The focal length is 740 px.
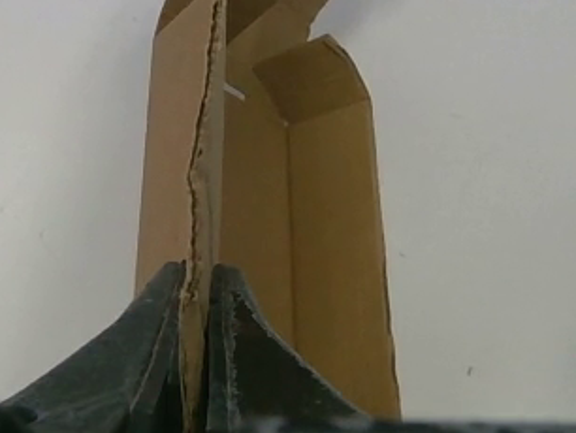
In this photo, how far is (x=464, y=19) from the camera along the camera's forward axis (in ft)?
1.488

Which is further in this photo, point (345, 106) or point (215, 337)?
point (345, 106)

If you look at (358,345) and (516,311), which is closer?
(358,345)

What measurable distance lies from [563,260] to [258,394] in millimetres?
330

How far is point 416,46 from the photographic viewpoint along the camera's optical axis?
1.443 feet

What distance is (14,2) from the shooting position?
42.8 cm

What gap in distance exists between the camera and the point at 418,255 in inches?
14.70

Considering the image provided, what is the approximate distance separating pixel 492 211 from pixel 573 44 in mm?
136

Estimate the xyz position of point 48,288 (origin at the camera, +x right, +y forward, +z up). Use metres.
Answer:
(-0.115, 0.345, -0.035)

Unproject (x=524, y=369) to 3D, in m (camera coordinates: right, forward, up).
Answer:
(0.108, 0.351, -0.071)

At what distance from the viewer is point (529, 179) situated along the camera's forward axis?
40.2 cm

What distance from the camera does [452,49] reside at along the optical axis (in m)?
0.442

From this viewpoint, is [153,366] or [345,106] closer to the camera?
[153,366]

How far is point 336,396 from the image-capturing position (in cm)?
8.1

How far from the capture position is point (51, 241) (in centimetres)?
35.7

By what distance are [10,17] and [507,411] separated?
1.125 ft

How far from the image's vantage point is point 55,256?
0.354 meters

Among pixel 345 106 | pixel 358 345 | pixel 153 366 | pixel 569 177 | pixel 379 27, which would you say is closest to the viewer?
pixel 153 366

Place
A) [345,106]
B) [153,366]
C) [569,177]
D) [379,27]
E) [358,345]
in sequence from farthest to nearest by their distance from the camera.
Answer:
[379,27] → [569,177] → [345,106] → [358,345] → [153,366]

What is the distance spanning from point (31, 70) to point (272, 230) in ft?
0.583

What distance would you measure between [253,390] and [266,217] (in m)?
0.254

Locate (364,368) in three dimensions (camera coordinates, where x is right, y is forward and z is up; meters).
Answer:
(0.031, 0.309, -0.062)

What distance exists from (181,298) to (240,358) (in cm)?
2.8
